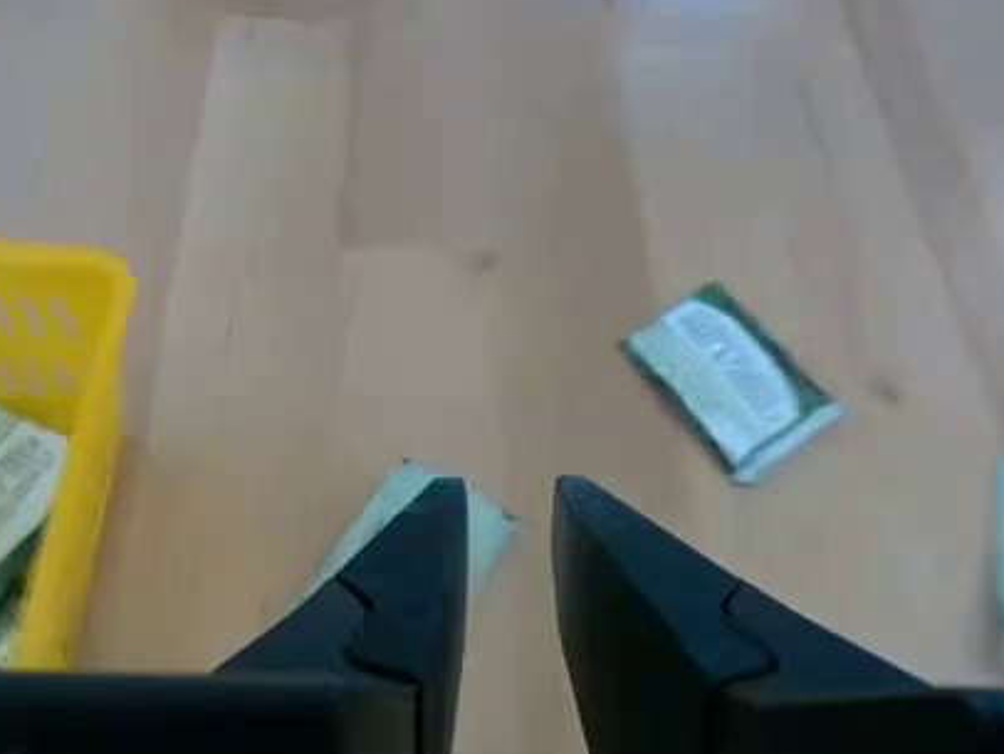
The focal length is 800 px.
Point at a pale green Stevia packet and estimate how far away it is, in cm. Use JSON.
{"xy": [757, 406], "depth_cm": 21.9}
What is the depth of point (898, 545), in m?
0.204
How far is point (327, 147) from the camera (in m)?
0.257
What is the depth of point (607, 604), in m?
0.079
